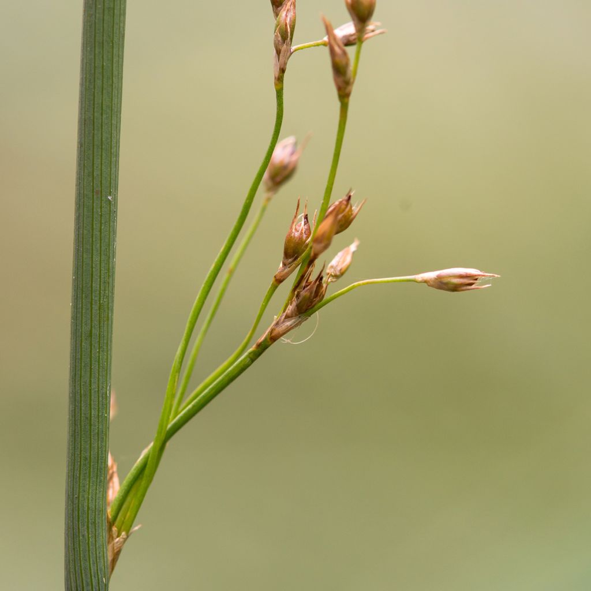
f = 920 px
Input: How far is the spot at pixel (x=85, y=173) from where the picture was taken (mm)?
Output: 41 millimeters.
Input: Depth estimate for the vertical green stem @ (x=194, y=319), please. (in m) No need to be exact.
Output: 0.04 meters.
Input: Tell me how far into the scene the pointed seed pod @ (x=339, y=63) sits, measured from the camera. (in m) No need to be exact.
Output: 0.04 meters.
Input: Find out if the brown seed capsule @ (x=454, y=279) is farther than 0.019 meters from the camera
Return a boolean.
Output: True
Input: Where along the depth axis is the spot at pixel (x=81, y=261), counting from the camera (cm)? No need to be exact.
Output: 4 centimeters.
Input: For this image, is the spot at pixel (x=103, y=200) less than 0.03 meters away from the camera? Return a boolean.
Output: False
